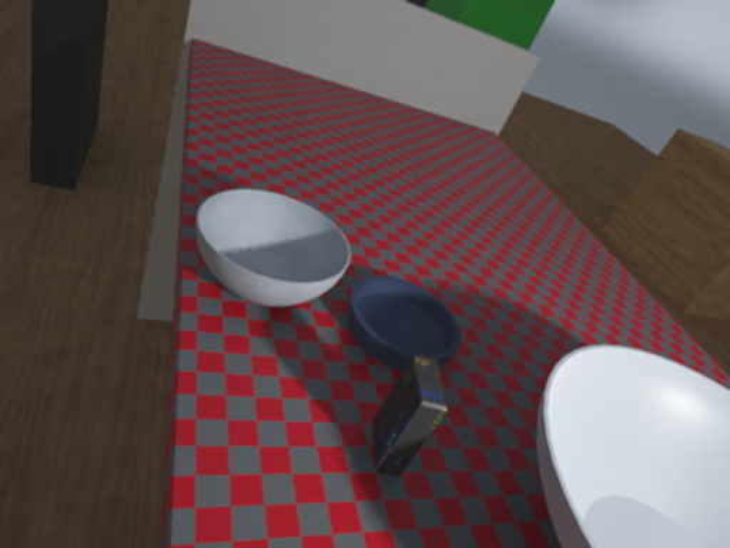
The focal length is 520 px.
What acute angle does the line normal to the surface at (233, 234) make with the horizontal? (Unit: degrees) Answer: 41
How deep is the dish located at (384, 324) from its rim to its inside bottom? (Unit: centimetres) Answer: 1.4
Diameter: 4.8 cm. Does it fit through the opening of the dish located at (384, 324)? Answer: yep
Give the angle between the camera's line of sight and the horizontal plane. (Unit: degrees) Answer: 33
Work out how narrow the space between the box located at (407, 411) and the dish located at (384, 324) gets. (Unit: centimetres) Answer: 5.0
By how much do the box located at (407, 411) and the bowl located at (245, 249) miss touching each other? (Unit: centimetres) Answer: 8.5
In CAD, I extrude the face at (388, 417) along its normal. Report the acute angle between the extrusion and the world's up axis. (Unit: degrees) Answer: 90
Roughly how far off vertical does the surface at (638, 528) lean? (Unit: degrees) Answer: 90
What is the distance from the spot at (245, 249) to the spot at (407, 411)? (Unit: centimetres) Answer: 20.4
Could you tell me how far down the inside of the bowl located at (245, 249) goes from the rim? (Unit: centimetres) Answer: 4.3
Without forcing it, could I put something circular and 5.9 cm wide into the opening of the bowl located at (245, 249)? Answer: yep
